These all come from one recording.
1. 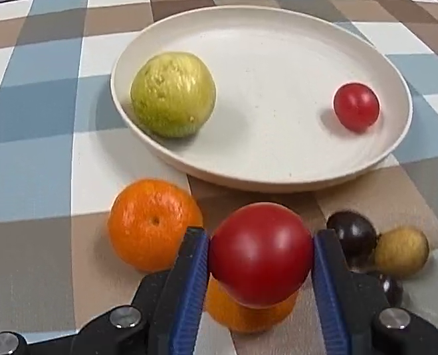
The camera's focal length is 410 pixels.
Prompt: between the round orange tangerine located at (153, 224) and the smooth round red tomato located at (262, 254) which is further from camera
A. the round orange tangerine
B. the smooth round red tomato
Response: A.

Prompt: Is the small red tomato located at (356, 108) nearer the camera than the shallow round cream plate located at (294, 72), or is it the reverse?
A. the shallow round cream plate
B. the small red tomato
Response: B.

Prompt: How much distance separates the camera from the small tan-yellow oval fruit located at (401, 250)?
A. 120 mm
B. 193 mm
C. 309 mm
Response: B.

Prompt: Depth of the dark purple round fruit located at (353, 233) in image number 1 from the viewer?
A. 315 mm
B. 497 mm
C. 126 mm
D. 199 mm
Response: D.

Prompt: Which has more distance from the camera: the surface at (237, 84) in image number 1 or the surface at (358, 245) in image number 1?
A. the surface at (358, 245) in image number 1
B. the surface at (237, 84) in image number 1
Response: B.

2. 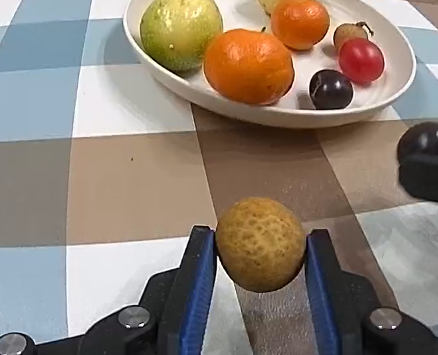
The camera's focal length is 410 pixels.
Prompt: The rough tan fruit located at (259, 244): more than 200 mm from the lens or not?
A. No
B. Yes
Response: A.

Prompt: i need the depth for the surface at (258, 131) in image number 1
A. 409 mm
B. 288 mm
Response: B.

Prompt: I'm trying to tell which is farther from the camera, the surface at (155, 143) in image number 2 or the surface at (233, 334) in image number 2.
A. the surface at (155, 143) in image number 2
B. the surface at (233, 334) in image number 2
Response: A.

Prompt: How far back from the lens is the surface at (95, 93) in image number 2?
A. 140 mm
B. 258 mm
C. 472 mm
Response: B.

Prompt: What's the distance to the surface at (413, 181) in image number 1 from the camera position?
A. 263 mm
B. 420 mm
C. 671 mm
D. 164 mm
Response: A.

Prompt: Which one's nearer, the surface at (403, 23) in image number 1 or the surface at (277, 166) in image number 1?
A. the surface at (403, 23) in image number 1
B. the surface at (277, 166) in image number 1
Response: B.

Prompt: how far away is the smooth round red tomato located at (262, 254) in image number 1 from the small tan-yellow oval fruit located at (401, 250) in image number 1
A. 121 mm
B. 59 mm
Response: A.

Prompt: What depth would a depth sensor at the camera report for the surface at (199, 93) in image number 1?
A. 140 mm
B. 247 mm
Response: B.

